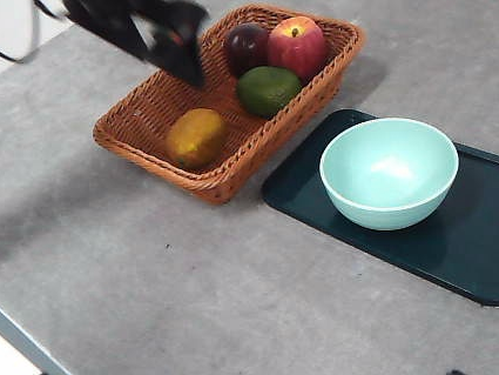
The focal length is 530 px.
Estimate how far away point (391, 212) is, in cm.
44.0
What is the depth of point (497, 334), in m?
0.420
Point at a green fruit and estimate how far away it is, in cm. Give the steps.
Pixel: (269, 91)
Edge pixels: (243, 107), (288, 70)
Apparent size = sqrt((288 - 243)^2 + (107 - 70)^2) = 58 px
True size ≈ 6.4 cm
Distance = focal length * true size / apparent size = 530 * 6.4 / 58 = 58.5 cm
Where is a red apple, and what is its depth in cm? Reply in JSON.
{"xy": [298, 44], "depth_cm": 58.8}
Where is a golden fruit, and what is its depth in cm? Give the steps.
Pixel: (197, 138)
Edge pixels: (177, 119), (216, 158)
Apparent size = sqrt((216 - 177)^2 + (158 - 119)^2) = 55 px
True size ≈ 6.0 cm
Distance = focal length * true size / apparent size = 530 * 6.0 / 55 = 57.8 cm
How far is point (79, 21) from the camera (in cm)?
46.5
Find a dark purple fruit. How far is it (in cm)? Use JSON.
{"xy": [247, 44], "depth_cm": 62.0}
